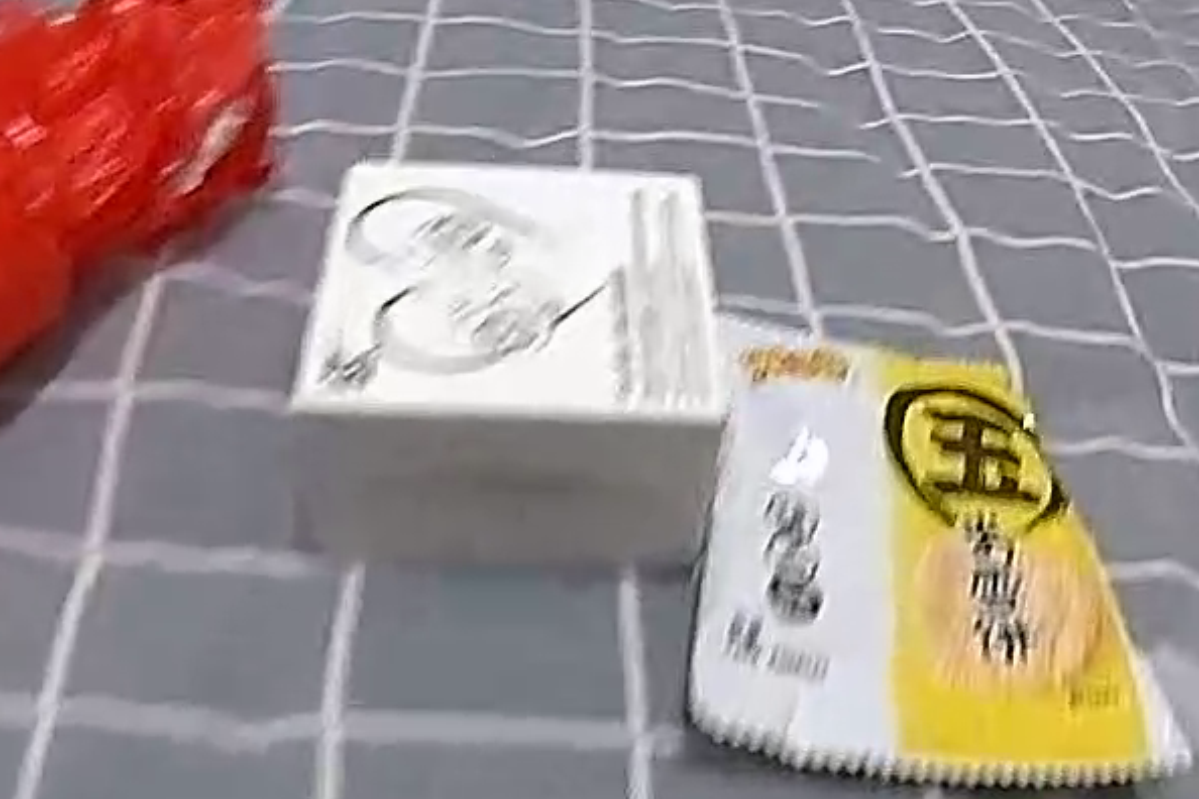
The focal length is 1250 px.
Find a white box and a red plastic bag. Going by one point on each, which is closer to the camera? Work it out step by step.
White box: pixel (513, 384), depth ~ 19.9 cm
Red plastic bag: pixel (19, 148), depth ~ 22.0 cm
Comparison: 19.9 < 22.0
Closer: white box
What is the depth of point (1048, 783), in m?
0.20
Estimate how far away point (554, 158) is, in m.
0.31
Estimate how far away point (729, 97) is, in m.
0.35
